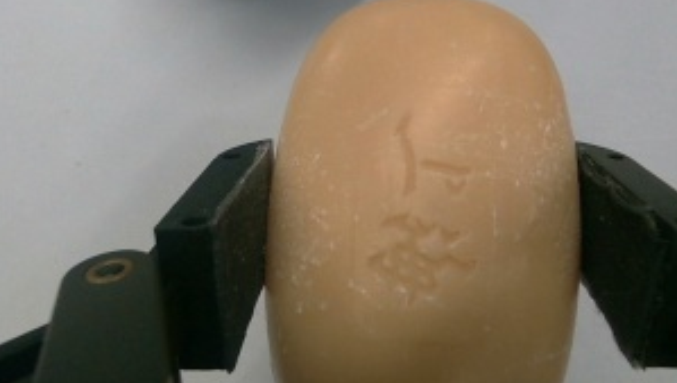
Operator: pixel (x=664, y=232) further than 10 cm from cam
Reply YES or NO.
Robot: NO
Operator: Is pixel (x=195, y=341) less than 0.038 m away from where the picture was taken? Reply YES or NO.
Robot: NO
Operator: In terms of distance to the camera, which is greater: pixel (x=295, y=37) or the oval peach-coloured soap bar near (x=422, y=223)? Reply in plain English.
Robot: Given pixel (x=295, y=37) and the oval peach-coloured soap bar near (x=422, y=223), the farther one from the lens is pixel (x=295, y=37).
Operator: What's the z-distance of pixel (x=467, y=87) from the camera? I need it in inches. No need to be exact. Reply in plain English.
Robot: Seen from the camera, pixel (x=467, y=87) lies at a depth of 3 in.
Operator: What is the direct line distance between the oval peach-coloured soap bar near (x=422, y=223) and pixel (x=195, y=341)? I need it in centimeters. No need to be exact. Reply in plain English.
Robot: Taking depth into account, the oval peach-coloured soap bar near (x=422, y=223) and pixel (x=195, y=341) are 4 cm apart.
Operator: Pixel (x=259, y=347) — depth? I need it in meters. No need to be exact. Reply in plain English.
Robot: From the viewpoint of this photo, pixel (x=259, y=347) is 0.17 m away.
